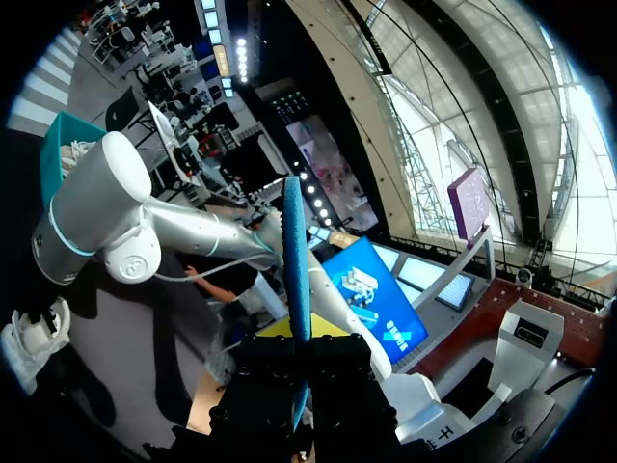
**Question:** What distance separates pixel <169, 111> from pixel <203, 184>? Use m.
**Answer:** 3.37

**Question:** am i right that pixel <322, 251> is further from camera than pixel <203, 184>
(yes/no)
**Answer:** yes

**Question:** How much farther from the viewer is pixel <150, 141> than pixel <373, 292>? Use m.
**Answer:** 0.95

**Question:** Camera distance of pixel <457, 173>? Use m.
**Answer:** 4.11

